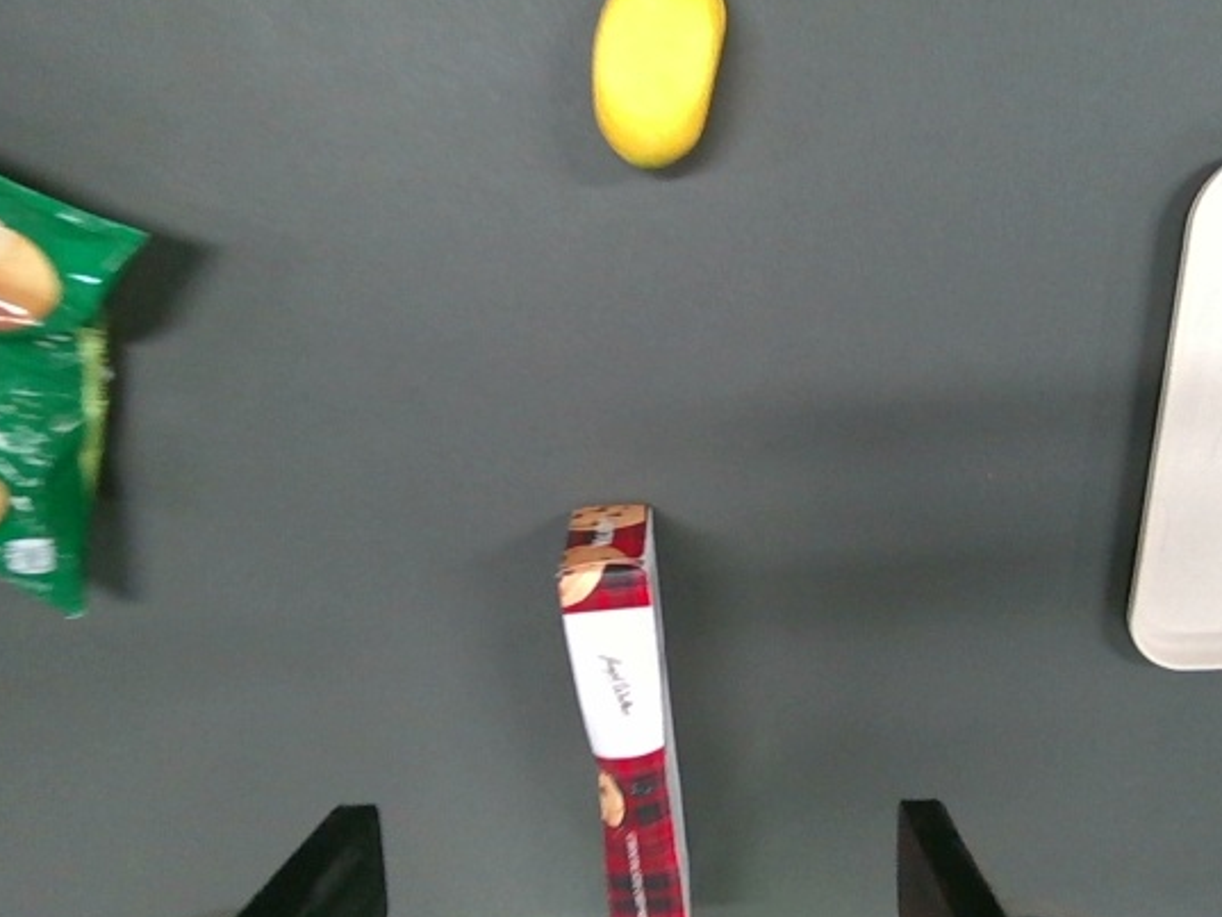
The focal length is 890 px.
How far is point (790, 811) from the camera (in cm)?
51.0
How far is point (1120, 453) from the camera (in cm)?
43.4
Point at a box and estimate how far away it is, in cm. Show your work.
Position in the image: (626, 733)
Endpoints: (589, 745), (673, 736)
Size in the image = √((673 − 589)² + (745 − 736)²) = 84 px
Real size ≈ 3.8 cm
Distance = focal length × real size / size in the image = 890 × 3.8 / 84 = 40.3 cm
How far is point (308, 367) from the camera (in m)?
0.417
